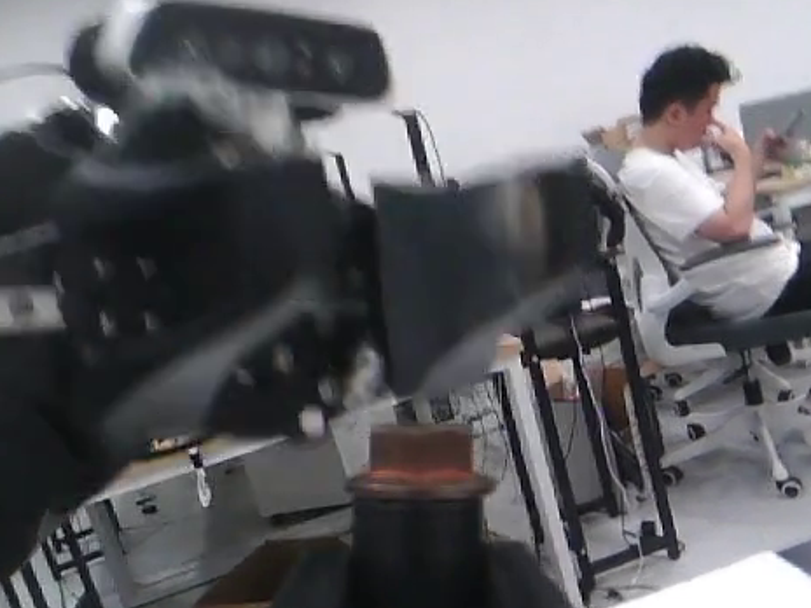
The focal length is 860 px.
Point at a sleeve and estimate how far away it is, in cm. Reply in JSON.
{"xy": [666, 193], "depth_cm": 223.7}
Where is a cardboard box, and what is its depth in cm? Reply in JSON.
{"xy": [231, 607], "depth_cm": 193.2}
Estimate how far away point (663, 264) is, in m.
2.33
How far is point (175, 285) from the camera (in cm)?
18.4
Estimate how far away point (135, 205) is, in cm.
18.2
